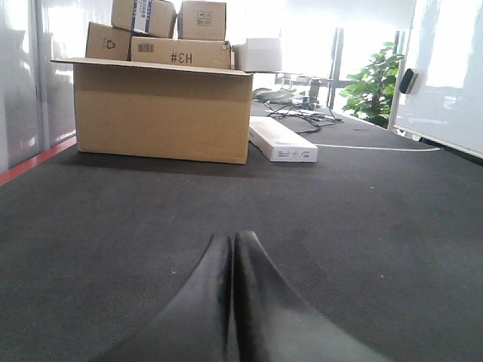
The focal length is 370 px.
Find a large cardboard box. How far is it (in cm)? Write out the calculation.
Pixel: (149, 109)
Edges: (74, 104), (249, 117)
Size in the image = √((249 - 74)² + (117 - 104)²) = 175 px
Physical size ≈ 43.9 cm
Depth = focal length · physical size / size in the image = 370 · 43.9 / 175 = 92.8 cm
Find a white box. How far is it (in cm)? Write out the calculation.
Pixel: (260, 53)
Edges: (256, 38), (258, 72)
Size in the image = √((258 - 256)² + (72 - 38)²) = 34 px
Physical size ≈ 7.5 cm
Depth = focal length · physical size / size in the image = 370 · 7.5 / 34 = 81.6 cm
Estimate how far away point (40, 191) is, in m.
0.706
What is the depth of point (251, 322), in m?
0.071
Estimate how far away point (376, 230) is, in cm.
64.2
